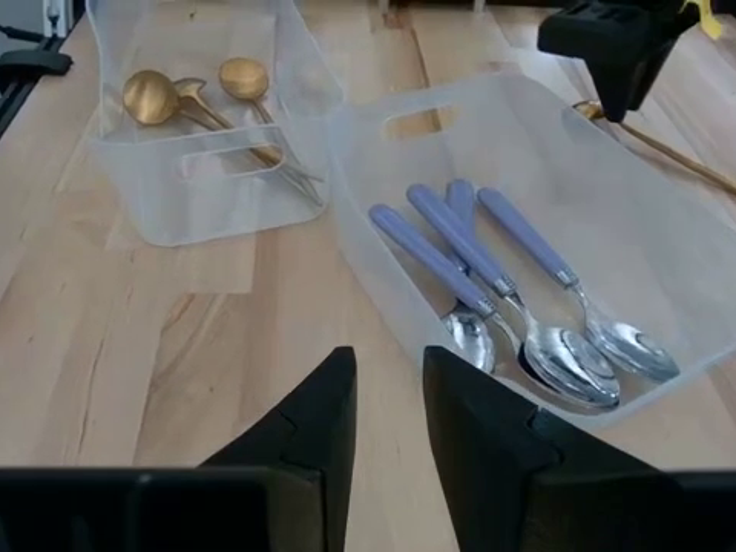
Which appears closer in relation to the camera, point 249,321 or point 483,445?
point 483,445

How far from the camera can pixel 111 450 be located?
227 millimetres

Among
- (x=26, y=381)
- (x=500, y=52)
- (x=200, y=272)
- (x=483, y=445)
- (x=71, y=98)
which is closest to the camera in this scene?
(x=483, y=445)

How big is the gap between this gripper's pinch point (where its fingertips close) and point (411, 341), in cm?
17.0

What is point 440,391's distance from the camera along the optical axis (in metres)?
0.095

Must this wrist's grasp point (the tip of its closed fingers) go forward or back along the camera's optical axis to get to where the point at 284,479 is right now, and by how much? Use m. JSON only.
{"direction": "back", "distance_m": 0.072}

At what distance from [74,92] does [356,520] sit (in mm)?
406

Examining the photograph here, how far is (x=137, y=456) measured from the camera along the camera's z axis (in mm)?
227

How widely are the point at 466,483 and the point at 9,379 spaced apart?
25.7 cm

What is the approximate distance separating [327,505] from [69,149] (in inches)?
15.32

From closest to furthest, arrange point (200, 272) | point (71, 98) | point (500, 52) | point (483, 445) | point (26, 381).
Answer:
1. point (483, 445)
2. point (26, 381)
3. point (200, 272)
4. point (71, 98)
5. point (500, 52)

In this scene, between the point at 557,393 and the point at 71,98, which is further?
the point at 71,98

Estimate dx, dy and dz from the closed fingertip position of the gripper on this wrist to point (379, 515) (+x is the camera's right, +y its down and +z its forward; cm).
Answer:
(-0.2, 8.8, 11.1)

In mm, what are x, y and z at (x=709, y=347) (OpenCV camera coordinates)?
(201, 42, 296)

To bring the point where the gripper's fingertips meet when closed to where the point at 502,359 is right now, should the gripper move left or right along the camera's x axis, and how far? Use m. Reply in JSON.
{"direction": "right", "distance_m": 0.065}

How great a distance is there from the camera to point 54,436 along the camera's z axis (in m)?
0.229

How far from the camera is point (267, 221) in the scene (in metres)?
0.323

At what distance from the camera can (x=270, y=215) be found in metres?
0.321

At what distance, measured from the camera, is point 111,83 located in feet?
1.380

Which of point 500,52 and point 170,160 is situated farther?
point 500,52

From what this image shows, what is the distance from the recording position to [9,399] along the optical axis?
0.781 ft

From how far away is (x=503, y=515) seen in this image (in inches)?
2.76

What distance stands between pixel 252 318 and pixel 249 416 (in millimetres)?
59

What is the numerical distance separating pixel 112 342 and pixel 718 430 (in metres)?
0.324

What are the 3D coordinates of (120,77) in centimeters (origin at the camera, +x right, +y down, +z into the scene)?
(-21.9, -17.6, 43.0)

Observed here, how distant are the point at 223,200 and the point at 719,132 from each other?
1.426 ft

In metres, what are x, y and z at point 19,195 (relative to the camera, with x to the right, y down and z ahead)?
(-0.237, -0.055, 0.327)
